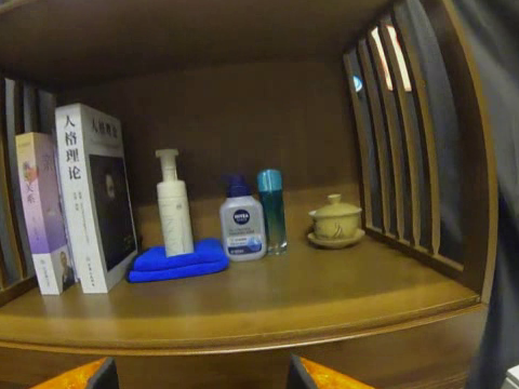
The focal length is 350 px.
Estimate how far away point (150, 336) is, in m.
0.290
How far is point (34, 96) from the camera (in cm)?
49.0
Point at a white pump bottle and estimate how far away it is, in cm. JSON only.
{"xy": [172, 197], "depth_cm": 50.5}
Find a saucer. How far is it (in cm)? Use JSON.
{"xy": [325, 243], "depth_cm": 50.2}
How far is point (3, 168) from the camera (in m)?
0.415
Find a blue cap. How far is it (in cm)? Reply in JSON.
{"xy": [268, 178], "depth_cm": 50.1}
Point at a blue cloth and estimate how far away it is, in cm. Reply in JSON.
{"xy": [157, 267], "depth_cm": 45.4}
